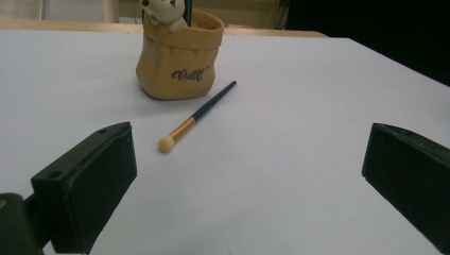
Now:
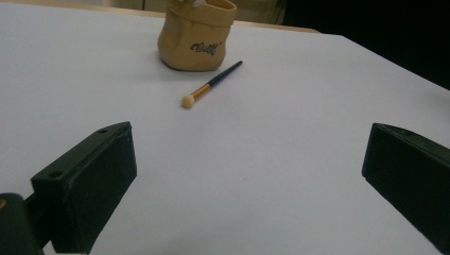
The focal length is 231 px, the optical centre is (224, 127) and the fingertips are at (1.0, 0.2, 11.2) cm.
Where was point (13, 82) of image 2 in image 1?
out of view
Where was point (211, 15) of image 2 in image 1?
[193, 38]
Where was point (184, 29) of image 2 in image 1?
[162, 55]
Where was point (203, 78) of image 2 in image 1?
[190, 108]
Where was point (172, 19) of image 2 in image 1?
[149, 44]
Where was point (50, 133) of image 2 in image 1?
out of view
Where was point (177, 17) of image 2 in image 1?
[154, 42]
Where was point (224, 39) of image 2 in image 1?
[211, 63]
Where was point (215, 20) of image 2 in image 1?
[199, 43]
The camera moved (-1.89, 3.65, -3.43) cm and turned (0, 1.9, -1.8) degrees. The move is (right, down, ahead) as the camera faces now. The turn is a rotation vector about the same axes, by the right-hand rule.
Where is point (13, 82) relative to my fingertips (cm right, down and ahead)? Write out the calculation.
Match in image 1: out of view, so can't triangulate
Estimated depth ≈ 18.8 cm
Right of the camera ≈ -17.4 cm
Down from the camera ≈ -3.7 cm
From the fingertips = (right, down, depth) - fingertips = (-17.4, -3.7, 18.8) - (1.0, 0.2, 11.2) = (-18.4, -3.9, 7.6) cm
Between the fingers? no
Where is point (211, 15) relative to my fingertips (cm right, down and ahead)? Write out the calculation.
Match in image 1: (193, 38)
Lens distortion: small
Corrected for the turn = (193, 38) rotated by (0, -1.9, 1.8) degrees = (188, 37)
Parallax in x = 188 - 211 = -23 px
Pixels from centre = 188 - 224 = -36 px
Depth = (focal length * move right - pixels from centre * move ahead) / parallax = (231 * (-1.89) - (-36) * (-3.43)) / (-23) = (-436.59 - 123.48) / (-23) = -560.07 / (-23) = 24.4 cm
Right of the camera = (x - centre x) * depth / focal length = (211 - 224) * 24.4 / 231 = -1.4 cm
Down from the camera = (y - centre y) * depth / focal length = (15 - 127) * 24.4 / 231 = -11.8 cm
From the fingertips = (right, down, depth) - fingertips = (-1.4, -11.8, 24.4) - (1.0, 0.2, 11.2) = (-2.4, -12.0, 13.2) cm
Between the fingers? no
